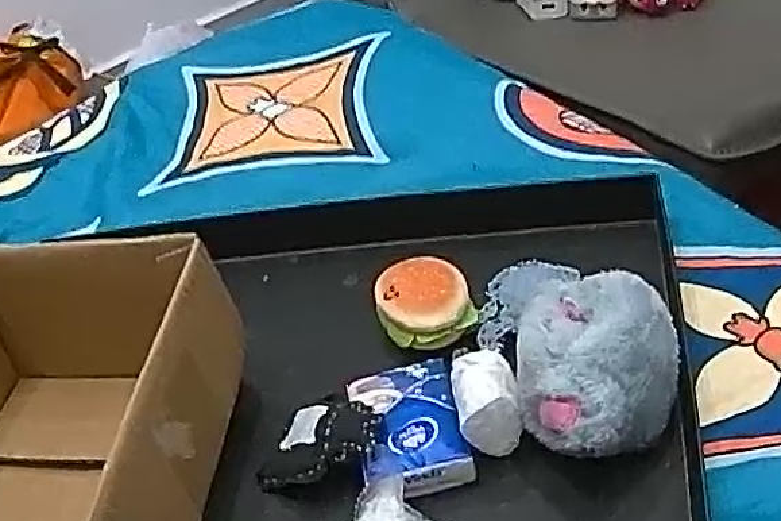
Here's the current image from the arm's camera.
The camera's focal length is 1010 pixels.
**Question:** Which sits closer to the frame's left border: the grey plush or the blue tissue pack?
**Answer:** the blue tissue pack

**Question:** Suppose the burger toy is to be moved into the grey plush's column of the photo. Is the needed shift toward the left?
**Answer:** no

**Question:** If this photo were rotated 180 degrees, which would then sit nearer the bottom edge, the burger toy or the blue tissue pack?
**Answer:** the burger toy

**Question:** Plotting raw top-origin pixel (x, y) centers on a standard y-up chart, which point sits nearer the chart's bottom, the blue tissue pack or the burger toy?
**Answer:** the burger toy

